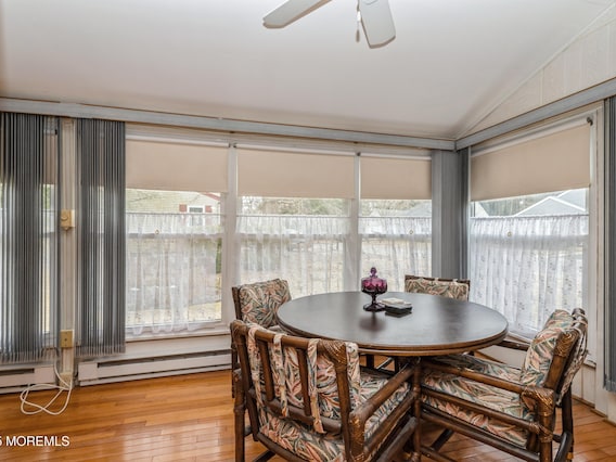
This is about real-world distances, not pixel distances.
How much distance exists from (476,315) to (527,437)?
2.35 feet

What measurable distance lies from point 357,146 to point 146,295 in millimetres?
2511

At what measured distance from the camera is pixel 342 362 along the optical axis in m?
1.25

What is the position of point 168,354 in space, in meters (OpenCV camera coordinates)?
(-1.23, 1.09, 3.17)

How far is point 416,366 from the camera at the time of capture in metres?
1.81

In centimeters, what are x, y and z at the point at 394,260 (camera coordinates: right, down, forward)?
(93, 32, 384)

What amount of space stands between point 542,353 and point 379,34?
68.5 inches

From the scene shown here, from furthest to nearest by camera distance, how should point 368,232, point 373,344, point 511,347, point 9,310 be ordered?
point 368,232
point 9,310
point 511,347
point 373,344

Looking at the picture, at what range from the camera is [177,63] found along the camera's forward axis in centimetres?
266

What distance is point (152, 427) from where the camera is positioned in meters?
2.34

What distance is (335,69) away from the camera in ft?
9.37

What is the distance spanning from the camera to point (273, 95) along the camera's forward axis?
3.09 m

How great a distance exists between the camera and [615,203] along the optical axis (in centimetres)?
233

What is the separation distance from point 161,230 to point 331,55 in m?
2.06

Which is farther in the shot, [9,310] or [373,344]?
[9,310]

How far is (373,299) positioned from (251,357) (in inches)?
41.8

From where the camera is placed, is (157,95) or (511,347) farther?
(157,95)

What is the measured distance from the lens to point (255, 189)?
342 centimetres

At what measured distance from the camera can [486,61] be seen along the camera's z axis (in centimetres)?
286

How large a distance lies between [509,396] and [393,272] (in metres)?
2.17

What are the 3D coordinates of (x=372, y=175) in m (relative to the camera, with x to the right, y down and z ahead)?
(0.69, -0.60, 3.81)

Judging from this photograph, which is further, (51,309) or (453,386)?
(51,309)

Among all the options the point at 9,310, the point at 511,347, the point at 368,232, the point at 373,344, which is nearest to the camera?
the point at 373,344
